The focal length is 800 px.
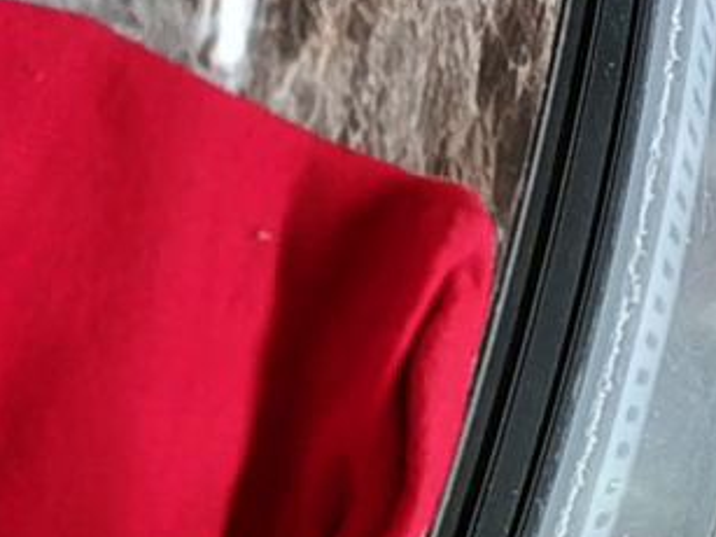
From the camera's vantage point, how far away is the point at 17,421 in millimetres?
60

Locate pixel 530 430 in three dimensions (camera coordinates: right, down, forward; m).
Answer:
(0.037, 0.035, 0.167)

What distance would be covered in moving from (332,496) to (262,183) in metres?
0.034

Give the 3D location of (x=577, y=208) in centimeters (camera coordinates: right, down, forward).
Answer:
(4.7, -1.2, 16.6)

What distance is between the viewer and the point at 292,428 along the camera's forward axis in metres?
0.085

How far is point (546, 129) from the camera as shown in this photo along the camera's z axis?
14.7 cm

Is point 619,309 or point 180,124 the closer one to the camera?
point 180,124

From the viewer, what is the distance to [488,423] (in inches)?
5.89

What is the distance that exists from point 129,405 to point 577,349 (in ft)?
0.441

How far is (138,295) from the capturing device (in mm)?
68

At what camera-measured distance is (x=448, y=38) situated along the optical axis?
11.3 cm

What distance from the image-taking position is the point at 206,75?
77mm

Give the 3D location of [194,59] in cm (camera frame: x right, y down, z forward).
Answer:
(-1.6, -2.0, 7.5)

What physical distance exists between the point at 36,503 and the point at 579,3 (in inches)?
5.34

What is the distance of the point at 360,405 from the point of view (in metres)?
0.085

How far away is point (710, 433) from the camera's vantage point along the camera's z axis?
0.380m

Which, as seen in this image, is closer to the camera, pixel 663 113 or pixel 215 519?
pixel 215 519

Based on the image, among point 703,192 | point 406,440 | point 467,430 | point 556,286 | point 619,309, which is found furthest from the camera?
point 703,192

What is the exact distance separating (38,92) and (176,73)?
1.6cm

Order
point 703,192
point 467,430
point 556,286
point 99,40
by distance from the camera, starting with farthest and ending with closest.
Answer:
point 703,192
point 556,286
point 467,430
point 99,40

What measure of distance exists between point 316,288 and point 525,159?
69 millimetres

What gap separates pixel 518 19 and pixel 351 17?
4.8cm

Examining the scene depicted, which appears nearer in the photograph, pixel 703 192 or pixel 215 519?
pixel 215 519
